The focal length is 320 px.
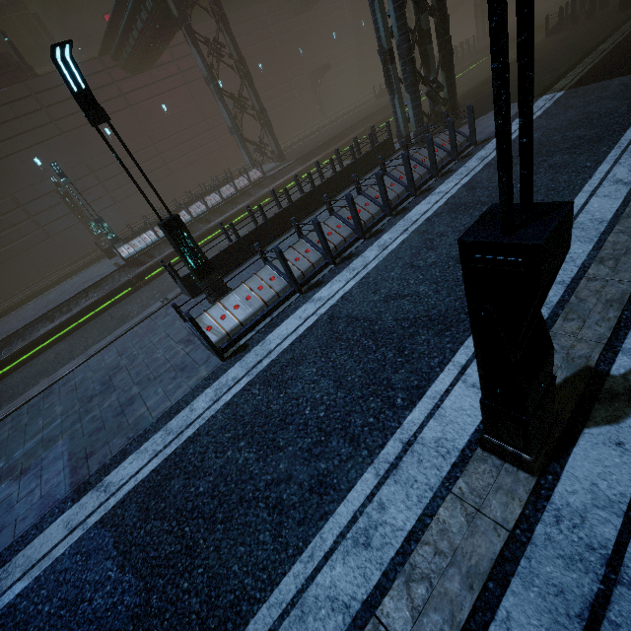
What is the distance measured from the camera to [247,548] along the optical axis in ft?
11.5

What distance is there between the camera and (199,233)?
18.3 metres

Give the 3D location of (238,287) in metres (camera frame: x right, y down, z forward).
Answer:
(-1.79, -0.65, 7.30)

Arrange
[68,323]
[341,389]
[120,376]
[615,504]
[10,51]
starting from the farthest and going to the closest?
[10,51]
[68,323]
[120,376]
[341,389]
[615,504]

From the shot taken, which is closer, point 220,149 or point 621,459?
point 621,459

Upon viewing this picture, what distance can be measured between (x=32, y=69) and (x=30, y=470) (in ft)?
111

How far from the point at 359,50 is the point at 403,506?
176 feet

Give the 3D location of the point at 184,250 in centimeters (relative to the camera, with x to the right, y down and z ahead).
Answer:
(-332, -164, 802)

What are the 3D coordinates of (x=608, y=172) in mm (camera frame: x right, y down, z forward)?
(5996, -2932, 6449)

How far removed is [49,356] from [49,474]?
10.9 m

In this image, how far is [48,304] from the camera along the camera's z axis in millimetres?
17469

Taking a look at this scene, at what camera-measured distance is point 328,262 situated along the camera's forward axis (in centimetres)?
791

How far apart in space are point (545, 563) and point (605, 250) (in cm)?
455

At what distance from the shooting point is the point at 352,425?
13.8 ft

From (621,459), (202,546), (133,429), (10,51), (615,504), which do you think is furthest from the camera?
(10,51)

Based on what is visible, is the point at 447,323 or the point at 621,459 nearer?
the point at 621,459

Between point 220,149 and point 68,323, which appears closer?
point 68,323

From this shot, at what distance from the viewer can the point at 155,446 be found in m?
5.36

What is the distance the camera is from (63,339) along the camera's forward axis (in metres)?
15.2

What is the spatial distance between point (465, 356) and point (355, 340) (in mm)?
1781

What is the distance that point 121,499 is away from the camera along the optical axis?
15.5ft

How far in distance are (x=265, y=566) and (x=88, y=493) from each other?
144 inches

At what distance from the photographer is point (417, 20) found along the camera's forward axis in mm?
11305
